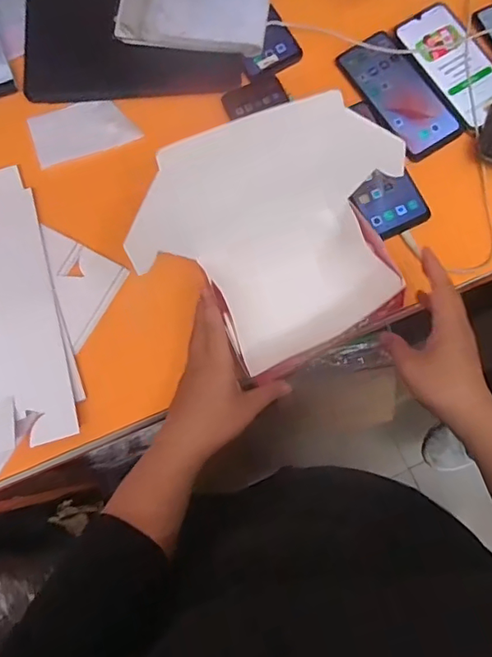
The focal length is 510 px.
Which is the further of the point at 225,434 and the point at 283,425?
the point at 283,425

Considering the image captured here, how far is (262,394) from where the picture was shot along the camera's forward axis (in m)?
0.495

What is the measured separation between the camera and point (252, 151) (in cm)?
48.3

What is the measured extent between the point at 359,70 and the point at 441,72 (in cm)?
9.7

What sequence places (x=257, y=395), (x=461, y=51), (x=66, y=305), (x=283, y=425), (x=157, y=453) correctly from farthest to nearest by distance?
(x=283, y=425) > (x=461, y=51) > (x=66, y=305) > (x=257, y=395) > (x=157, y=453)

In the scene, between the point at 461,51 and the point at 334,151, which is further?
the point at 461,51

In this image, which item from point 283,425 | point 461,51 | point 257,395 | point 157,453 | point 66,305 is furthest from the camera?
point 283,425

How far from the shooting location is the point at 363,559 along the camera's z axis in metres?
0.546

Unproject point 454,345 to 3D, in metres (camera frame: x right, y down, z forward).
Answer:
(0.175, 0.014, 0.431)

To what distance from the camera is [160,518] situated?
405mm

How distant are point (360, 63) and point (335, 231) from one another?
9.29 inches

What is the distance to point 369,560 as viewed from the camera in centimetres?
55.4

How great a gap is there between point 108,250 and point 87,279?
39mm

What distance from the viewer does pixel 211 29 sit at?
595 mm

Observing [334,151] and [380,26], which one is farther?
[380,26]

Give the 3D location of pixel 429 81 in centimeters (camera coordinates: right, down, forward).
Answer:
(21.5, -29.0, 60.6)

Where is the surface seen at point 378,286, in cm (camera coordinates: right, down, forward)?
(13.8, -4.4, 53.4)

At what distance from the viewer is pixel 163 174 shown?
0.469 m

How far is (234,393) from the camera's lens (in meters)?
0.483

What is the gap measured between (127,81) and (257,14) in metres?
0.174

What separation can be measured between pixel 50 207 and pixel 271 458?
2.051 ft

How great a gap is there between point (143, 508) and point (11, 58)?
1.797 feet

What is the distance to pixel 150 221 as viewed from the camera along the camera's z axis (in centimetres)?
48.3
